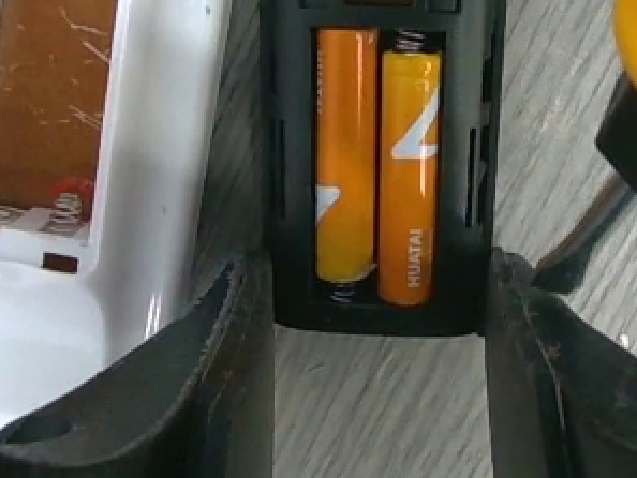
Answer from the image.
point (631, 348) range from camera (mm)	158
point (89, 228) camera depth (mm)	139
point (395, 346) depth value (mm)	160
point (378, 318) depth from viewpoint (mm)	141
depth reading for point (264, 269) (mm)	133
